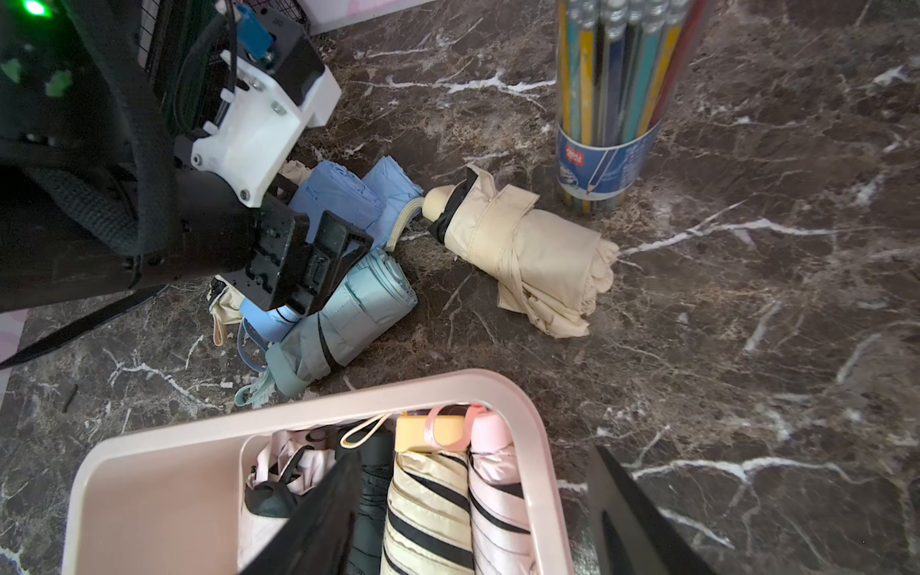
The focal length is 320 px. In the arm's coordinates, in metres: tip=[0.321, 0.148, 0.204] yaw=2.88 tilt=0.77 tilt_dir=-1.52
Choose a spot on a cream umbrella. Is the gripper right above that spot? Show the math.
Cream umbrella: pixel (528, 248)
Going straight down, the gripper lands at: (527, 414)
Offset right in the image ≈ 0.011 m
Offset up in the image ≈ 0.116 m
Image right, in the arm's axes = (cos(yaw), sin(yaw)) = (cos(2.88), sin(2.88)) = (-0.966, 0.259)
Image up, in the arm's axes = (-sin(yaw), cos(yaw)) = (-0.259, -0.966)
Move = offset right × image right + offset up × image up = 0.011 × (-0.966, 0.259) + 0.116 × (-0.259, -0.966) = (-0.041, -0.109) m
New position = tip + move = (0.321, 0.148) + (-0.041, -0.109) = (0.280, 0.039) m
Distance to move = √((-0.041)² + (-0.109)²) = 0.116 m
Lined up (within 0.02 m)? 0.116 ≥ 0.02, so no
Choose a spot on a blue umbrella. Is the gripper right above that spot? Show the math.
Blue umbrella: pixel (344, 191)
Going straight down, the gripper lands at: (527, 414)
Offset right in the image ≈ -0.137 m
Offset up in the image ≈ 0.168 m
Image right, in the arm's axes = (cos(yaw), sin(yaw)) = (cos(2.88), sin(2.88)) = (-0.966, 0.259)
Image up, in the arm's axes = (-sin(yaw), cos(yaw)) = (-0.259, -0.966)
Move = offset right × image right + offset up × image up = -0.137 × (-0.966, 0.259) + 0.168 × (-0.259, -0.966) = (0.089, -0.198) m
New position = tip + move = (0.321, 0.148) + (0.089, -0.198) = (0.410, -0.050) m
Distance to move = √(0.089² + (-0.198)²) = 0.217 m
Lined up (within 0.02 m)? 0.217 ≥ 0.02, so no
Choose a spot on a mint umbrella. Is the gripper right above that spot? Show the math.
Mint umbrella: pixel (348, 314)
Going straight down, the gripper lands at: (527, 414)
Offset right in the image ≈ -0.154 m
Offset up in the image ≈ 0.079 m
Image right, in the arm's axes = (cos(yaw), sin(yaw)) = (cos(2.88), sin(2.88)) = (-0.966, 0.259)
Image up, in the arm's axes = (-sin(yaw), cos(yaw)) = (-0.259, -0.966)
Move = offset right × image right + offset up × image up = -0.154 × (-0.966, 0.259) + 0.079 × (-0.259, -0.966) = (0.128, -0.116) m
New position = tip + move = (0.321, 0.148) + (0.128, -0.116) = (0.449, 0.032) m
Distance to move = √(0.128² + (-0.116)²) = 0.173 m
Lined up (within 0.02 m)? 0.173 ≥ 0.02, so no
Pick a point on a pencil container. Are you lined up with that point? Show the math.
Pencil container: pixel (612, 99)
Going straight down, the gripper lands at: (527, 414)
Offset right in the image ≈ 0.061 m
Offset up in the image ≈ 0.155 m
Image right, in the arm's axes = (cos(yaw), sin(yaw)) = (cos(2.88), sin(2.88)) = (-0.966, 0.259)
Image up, in the arm's axes = (-sin(yaw), cos(yaw)) = (-0.259, -0.966)
Move = offset right × image right + offset up × image up = 0.061 × (-0.966, 0.259) + 0.155 × (-0.259, -0.966) = (-0.099, -0.134) m
New position = tip + move = (0.321, 0.148) + (-0.099, -0.134) = (0.222, 0.014) m
Distance to move = √((-0.099)² + (-0.134)²) = 0.167 m
Lined up (within 0.02 m)? 0.167 ≥ 0.02, so no
